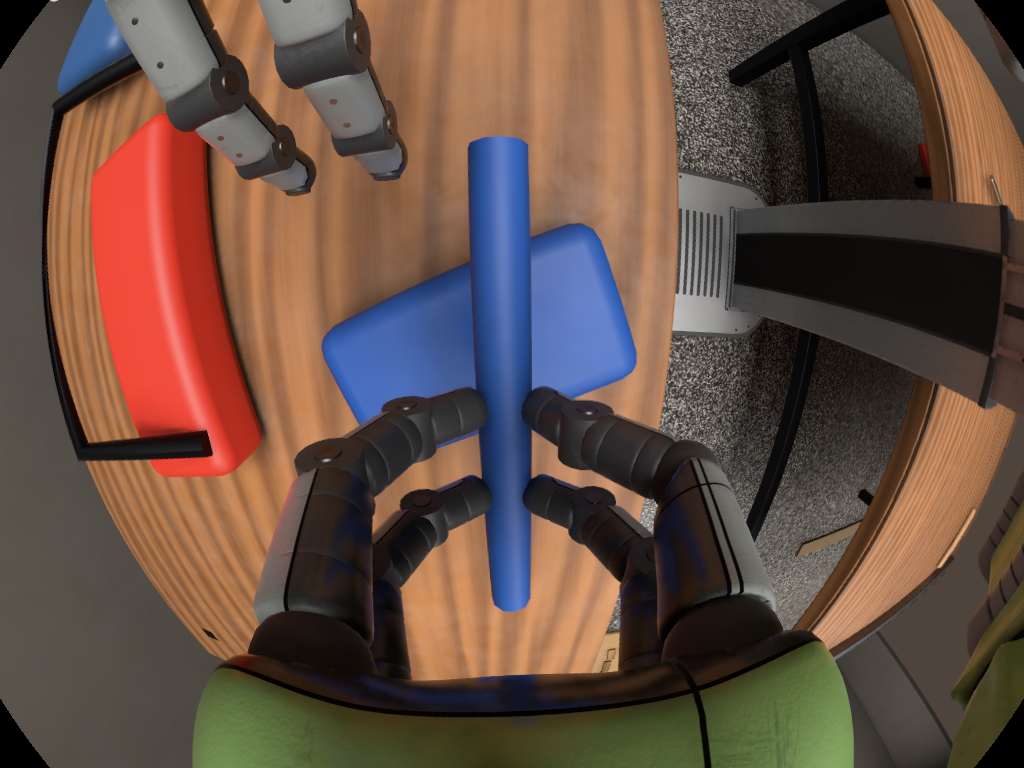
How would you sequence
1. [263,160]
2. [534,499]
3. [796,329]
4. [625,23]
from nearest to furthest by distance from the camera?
[263,160] → [534,499] → [625,23] → [796,329]

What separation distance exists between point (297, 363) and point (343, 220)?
132 millimetres

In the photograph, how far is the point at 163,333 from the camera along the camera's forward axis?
0.627 feet

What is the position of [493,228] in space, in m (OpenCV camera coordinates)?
(-0.006, -0.047, 0.102)

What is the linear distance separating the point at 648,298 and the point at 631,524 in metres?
0.221

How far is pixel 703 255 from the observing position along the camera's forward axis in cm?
83.3

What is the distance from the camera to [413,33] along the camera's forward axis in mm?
193

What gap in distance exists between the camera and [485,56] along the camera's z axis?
206mm

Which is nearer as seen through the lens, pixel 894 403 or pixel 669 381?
pixel 669 381

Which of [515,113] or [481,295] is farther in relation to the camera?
[515,113]

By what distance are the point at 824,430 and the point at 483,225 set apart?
203.5 cm

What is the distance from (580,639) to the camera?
1.434 ft

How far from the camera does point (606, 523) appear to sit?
10.9cm

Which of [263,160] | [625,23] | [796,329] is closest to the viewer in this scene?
[263,160]

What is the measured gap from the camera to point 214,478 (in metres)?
0.328

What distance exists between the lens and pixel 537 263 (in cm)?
22.1

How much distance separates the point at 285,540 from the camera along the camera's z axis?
0.161ft

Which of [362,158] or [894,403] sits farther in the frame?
[894,403]

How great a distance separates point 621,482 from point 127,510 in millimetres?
795

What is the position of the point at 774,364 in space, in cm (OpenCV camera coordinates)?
(107.5, -8.0, 121.2)

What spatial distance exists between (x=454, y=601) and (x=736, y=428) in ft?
4.454

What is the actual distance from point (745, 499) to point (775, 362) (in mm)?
689

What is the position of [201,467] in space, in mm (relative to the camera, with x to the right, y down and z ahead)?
(-275, 74, 232)
